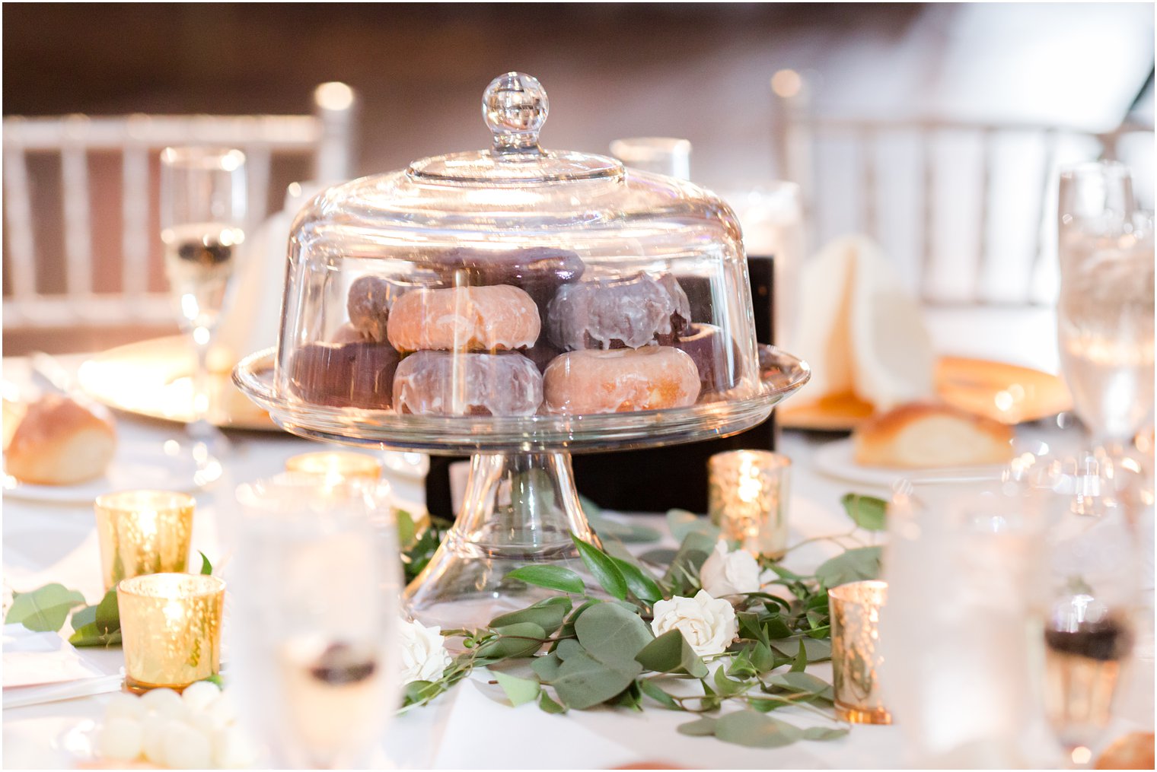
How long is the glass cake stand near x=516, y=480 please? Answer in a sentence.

I'd guess 10.7 inches.

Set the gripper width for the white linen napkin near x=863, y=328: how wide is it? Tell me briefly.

4.9 inches wide.

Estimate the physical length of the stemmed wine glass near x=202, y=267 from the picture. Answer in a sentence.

My estimate is 9.2 inches.

